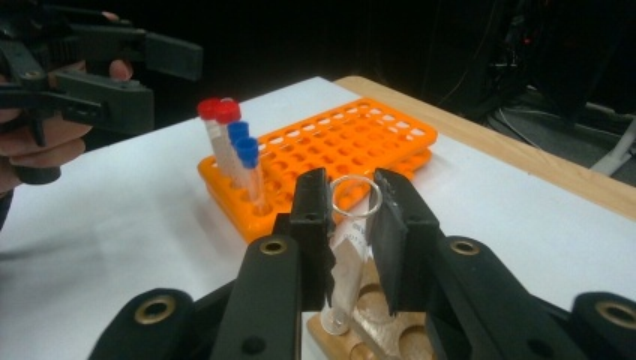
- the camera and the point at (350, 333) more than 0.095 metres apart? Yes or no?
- Yes.
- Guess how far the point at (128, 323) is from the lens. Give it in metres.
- 0.051 metres.
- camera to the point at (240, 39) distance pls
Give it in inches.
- 44.4 inches.
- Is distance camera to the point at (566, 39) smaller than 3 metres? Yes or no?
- Yes.
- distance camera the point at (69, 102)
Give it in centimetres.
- 14.6 centimetres.
